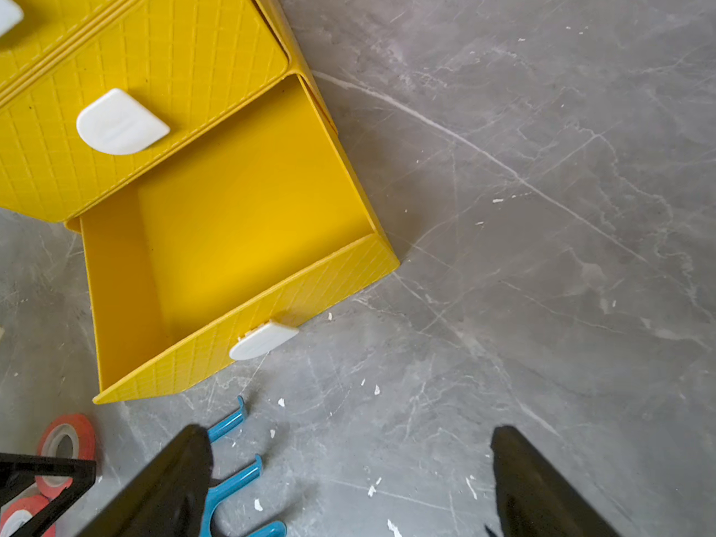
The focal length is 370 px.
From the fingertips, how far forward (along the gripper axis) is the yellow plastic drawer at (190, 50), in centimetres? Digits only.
14.3
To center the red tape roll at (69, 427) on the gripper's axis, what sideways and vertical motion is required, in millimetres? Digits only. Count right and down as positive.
-214, 165
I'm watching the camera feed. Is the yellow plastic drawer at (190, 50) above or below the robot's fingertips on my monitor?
above
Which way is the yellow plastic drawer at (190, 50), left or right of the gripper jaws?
left
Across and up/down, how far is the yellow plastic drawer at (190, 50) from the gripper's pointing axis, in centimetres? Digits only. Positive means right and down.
-7.9, -8.2
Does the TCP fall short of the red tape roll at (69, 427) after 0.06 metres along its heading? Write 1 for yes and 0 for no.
1
